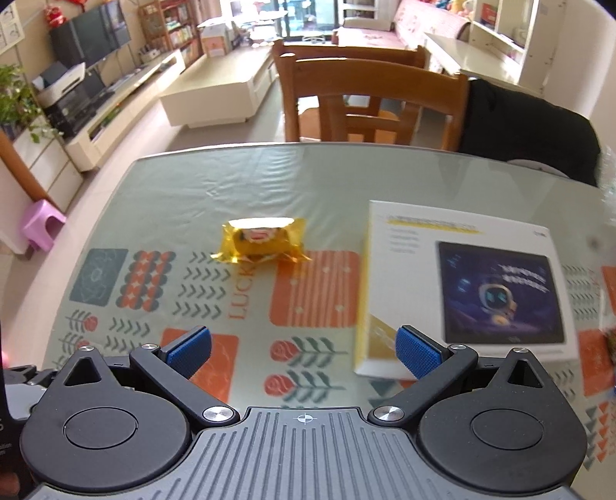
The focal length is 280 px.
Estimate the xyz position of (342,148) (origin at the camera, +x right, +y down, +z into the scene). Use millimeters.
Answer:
(65, -199, 470)

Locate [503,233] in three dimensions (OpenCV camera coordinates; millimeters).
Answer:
(229, -34, 274)

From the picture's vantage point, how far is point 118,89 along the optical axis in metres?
1.947

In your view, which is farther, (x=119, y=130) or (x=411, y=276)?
(x=119, y=130)

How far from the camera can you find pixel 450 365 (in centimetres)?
7.6

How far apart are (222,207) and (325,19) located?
13.925ft

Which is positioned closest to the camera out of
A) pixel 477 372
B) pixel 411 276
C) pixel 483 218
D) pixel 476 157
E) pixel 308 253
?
pixel 477 372

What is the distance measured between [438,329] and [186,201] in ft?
1.307

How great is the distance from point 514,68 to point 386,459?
5.269ft

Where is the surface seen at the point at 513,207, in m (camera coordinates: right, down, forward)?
(0.349, -0.093, 0.382)

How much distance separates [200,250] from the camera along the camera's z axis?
37.6 cm

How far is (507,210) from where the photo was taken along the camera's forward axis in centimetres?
37.9

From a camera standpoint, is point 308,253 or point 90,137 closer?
point 308,253

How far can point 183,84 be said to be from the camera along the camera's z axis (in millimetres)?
1664

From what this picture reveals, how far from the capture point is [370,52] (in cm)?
54.4

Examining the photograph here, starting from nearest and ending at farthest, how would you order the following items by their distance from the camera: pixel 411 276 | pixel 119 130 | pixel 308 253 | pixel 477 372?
pixel 477 372 < pixel 411 276 < pixel 308 253 < pixel 119 130

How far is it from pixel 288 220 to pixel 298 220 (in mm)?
16

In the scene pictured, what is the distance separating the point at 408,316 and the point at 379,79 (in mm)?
504

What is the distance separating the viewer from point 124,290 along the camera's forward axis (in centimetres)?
35.0

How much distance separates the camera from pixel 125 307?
33.6cm

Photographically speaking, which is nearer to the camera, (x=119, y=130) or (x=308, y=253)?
(x=308, y=253)

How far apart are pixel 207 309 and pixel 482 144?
0.617m

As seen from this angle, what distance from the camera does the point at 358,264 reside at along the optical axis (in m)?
0.348
